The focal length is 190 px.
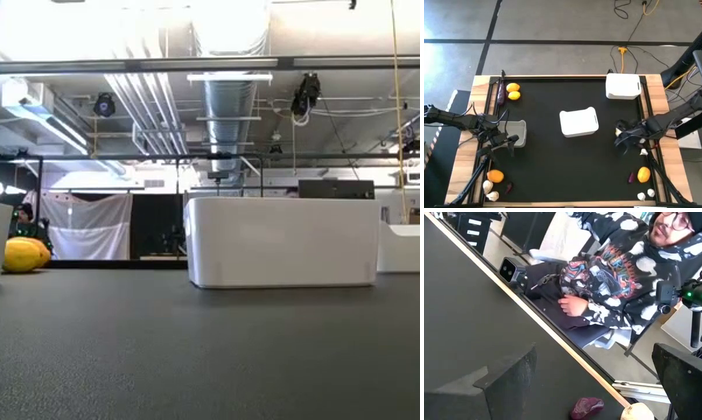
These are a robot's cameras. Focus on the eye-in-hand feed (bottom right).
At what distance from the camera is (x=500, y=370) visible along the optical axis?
0.073 m

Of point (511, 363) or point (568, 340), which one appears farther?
point (568, 340)

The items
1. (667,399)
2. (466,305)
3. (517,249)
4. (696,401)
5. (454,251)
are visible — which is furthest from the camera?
(517,249)

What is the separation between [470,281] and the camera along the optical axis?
37.2 cm

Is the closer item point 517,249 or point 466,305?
point 466,305

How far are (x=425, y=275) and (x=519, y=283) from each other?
6.51 inches

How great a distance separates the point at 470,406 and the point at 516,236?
3133 mm

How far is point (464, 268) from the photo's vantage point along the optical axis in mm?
396

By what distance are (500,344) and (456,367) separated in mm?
68

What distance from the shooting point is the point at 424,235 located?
0.423 meters

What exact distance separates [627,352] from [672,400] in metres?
2.131

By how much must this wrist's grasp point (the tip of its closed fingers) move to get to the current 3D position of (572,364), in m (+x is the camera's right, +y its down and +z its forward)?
(-0.001, 0.065, 0.223)

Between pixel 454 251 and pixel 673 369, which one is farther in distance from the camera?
pixel 454 251

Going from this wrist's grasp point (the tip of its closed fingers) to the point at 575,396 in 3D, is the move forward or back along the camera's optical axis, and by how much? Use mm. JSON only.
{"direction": "forward", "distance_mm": 170}

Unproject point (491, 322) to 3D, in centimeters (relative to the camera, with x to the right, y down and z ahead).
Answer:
(-11.5, 1.1, 31.7)

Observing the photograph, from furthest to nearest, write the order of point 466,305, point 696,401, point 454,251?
point 454,251 → point 466,305 → point 696,401

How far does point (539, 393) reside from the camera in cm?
25.6

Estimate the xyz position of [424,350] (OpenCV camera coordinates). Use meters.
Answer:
(-0.161, 0.040, 0.232)

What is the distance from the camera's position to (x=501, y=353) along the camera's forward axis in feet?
0.910

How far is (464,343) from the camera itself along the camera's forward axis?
10.34 inches

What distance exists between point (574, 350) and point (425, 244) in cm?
36.6

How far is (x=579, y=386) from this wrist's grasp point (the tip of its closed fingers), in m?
0.210

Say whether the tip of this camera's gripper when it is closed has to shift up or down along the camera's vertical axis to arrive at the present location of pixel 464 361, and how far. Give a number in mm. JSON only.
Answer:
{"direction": "down", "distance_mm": 37}

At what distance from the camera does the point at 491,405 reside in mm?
64

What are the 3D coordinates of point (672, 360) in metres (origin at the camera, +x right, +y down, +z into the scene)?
(0.051, 0.021, 0.082)

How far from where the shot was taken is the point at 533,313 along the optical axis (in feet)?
1.268

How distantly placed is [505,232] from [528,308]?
298.2 cm
